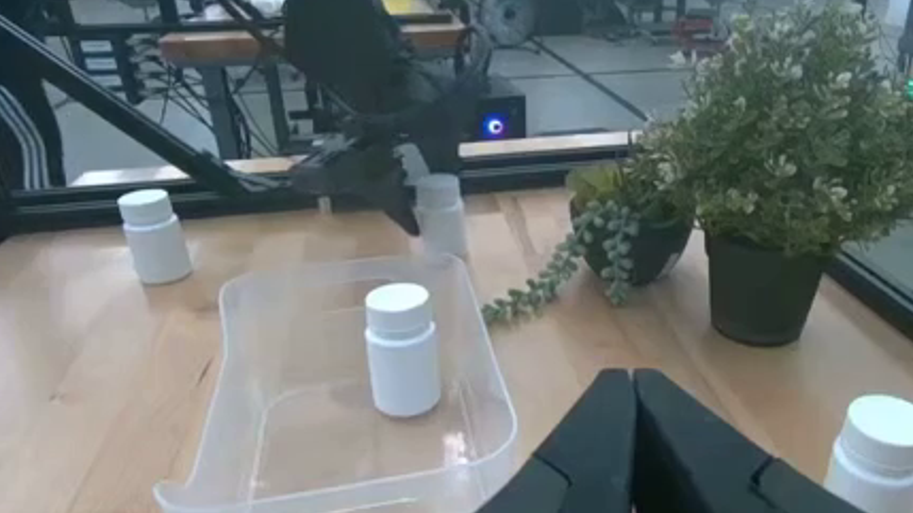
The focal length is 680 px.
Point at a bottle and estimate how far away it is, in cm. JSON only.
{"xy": [401, 328], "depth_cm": 37.6}
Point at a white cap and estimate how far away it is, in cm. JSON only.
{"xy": [888, 426], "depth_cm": 29.1}
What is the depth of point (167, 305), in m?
0.528
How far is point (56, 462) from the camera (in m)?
0.372
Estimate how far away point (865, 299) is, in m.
0.527
